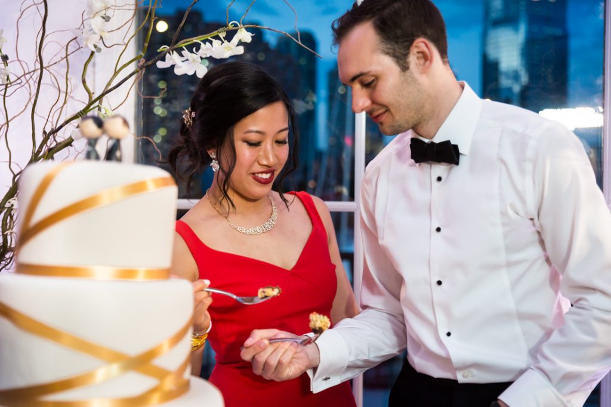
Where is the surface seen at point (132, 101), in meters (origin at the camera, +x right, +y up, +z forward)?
(-0.75, 0.44, 2.66)

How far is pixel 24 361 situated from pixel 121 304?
16 cm

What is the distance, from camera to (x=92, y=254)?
921 mm

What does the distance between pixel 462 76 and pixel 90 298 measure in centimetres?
221

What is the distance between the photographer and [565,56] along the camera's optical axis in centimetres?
267

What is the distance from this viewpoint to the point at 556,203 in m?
1.47

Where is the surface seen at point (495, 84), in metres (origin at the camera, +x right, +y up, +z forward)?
(0.84, 0.53, 2.72)

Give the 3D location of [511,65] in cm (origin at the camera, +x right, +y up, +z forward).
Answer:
(91, 61, 271)

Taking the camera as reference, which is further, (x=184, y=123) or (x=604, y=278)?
(x=184, y=123)

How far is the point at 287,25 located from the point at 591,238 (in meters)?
1.78

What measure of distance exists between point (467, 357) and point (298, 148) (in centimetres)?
134

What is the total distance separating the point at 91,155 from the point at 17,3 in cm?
169

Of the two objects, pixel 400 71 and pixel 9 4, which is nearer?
pixel 400 71

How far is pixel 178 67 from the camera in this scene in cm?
191

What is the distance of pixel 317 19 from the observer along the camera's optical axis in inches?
109

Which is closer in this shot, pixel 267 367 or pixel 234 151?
pixel 267 367

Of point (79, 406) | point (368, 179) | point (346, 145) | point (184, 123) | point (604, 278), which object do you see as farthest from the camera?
point (346, 145)

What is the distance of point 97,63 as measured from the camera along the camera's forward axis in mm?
2471

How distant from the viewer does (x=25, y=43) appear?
235 centimetres

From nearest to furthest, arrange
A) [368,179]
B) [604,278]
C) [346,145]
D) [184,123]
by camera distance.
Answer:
[604,278], [368,179], [184,123], [346,145]

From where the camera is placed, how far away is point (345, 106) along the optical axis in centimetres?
276

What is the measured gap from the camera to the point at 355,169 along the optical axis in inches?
107

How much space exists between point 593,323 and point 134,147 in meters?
2.01
